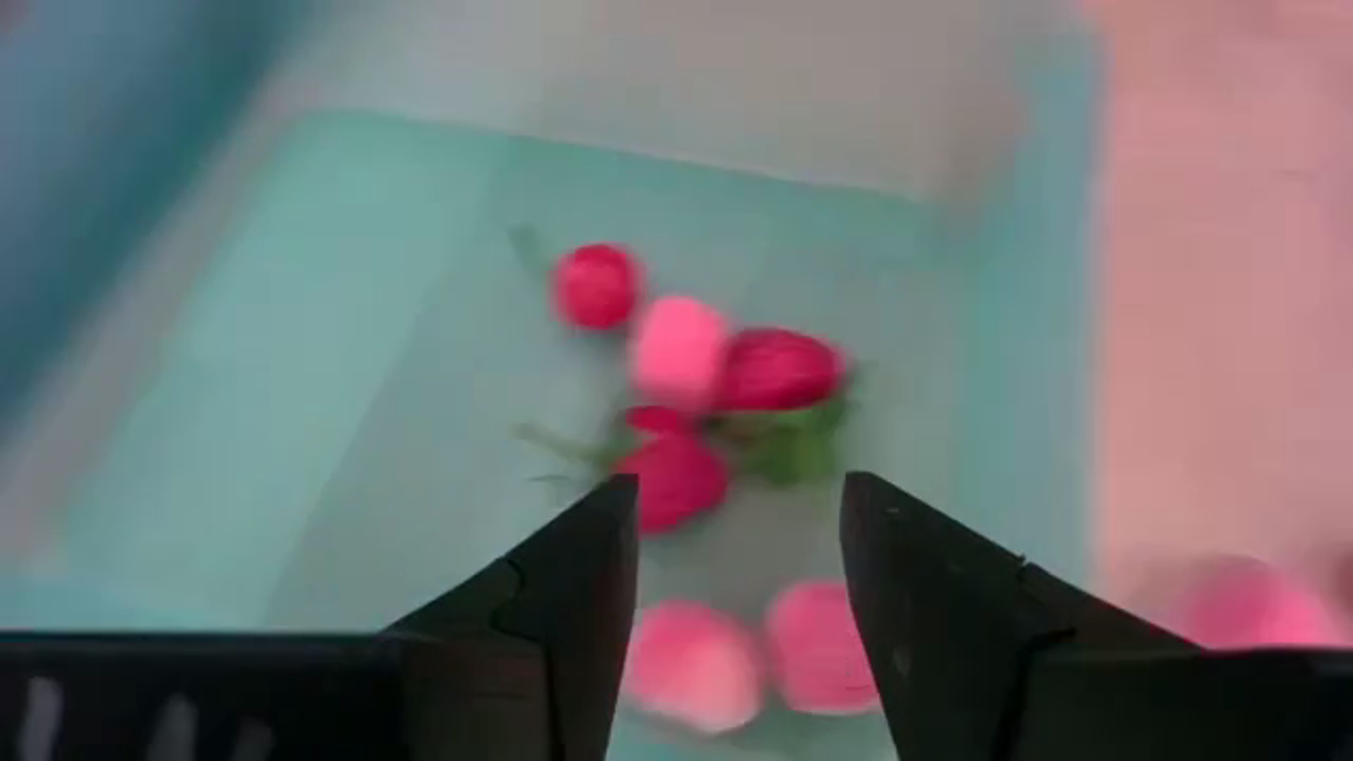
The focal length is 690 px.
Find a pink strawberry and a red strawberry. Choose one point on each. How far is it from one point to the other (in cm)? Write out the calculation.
Pink strawberry: pixel (679, 468), depth ≈ 15.9 cm
Red strawberry: pixel (783, 366), depth ≈ 16.3 cm
Difference in the image plane ≈ 3.4 cm
Depth difference = 16.3 - 15.9 = 0.4 cm
Distance = √(difference in the image plane² + depth difference²) = √(3.4² + 0.4²) = 3.4 cm
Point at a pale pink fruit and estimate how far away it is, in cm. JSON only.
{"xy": [819, 662], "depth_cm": 14.1}
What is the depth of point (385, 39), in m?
0.250
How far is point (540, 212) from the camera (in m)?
0.220
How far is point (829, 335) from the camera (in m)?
0.199
